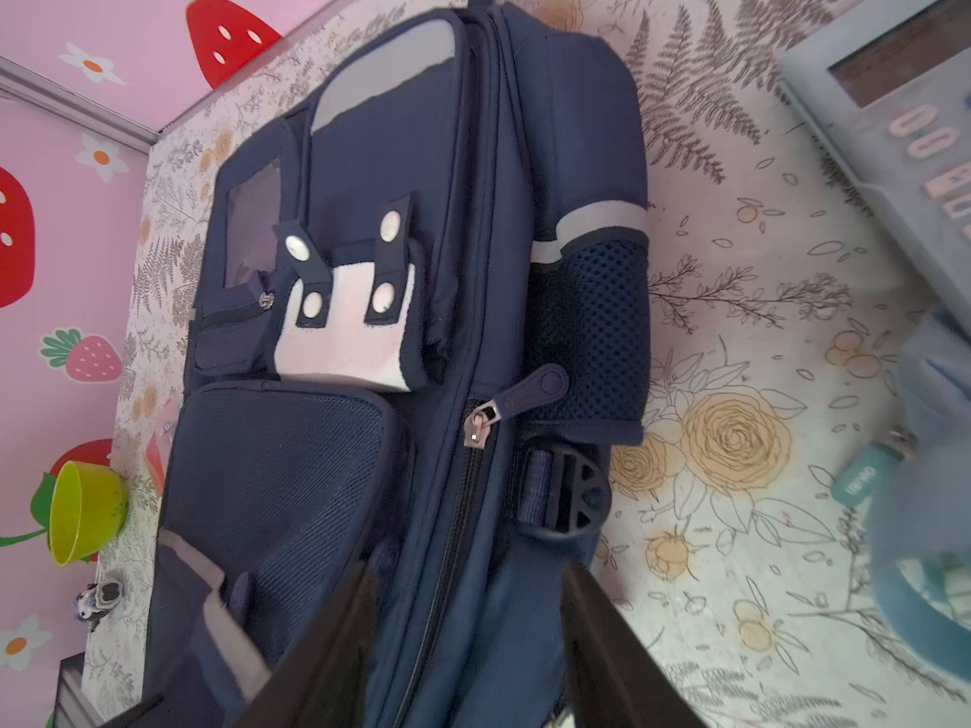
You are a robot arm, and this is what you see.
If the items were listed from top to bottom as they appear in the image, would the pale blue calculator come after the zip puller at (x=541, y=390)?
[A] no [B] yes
A
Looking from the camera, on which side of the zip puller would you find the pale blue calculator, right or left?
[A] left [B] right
B
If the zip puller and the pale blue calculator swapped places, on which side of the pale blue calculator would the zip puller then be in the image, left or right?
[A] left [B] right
B
